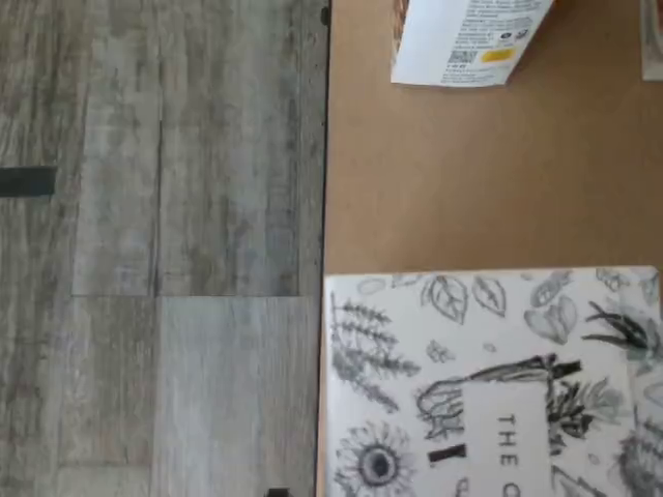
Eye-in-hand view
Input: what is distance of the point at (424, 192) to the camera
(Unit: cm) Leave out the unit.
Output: 30.9
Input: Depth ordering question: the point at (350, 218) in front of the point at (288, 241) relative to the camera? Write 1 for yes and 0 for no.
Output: 1
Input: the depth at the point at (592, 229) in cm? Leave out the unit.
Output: 30.6
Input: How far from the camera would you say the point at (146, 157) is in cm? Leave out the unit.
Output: 39.0
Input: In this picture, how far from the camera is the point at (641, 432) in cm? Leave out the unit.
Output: 11.2
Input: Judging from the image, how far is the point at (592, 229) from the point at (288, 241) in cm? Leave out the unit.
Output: 17.2
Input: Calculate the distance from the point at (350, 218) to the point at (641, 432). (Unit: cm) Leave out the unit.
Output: 20.9
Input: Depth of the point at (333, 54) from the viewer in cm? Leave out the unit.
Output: 32.4
